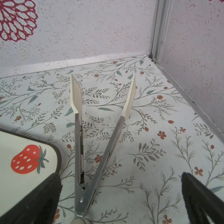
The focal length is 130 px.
<question>What distance is pixel (x=169, y=52) from the camera at?
1. 20.9cm
2. 87.1cm
3. 10.2cm
4. 42.7cm</question>
<answer>4</answer>
<question>What distance is pixel (x=178, y=79) from the camera at?
1. 67.1cm
2. 40.7cm</question>
<answer>2</answer>
<question>What distance is pixel (x=108, y=189) from the camera at?
1. 12.8cm
2. 19.4cm</question>
<answer>2</answer>
